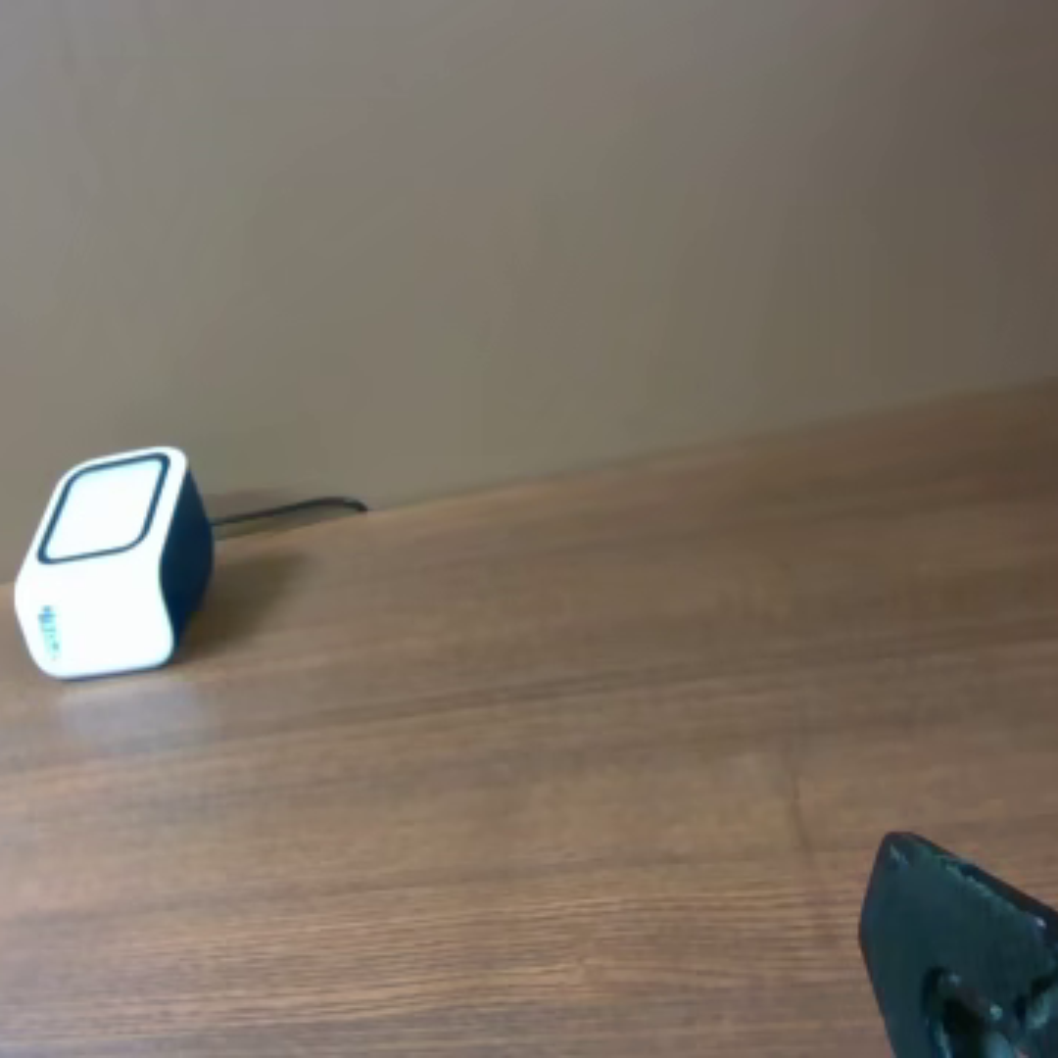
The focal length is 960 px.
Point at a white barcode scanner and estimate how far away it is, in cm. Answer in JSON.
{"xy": [116, 568], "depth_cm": 51.1}
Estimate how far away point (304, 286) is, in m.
0.583
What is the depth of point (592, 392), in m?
0.600
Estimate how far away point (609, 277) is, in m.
0.565
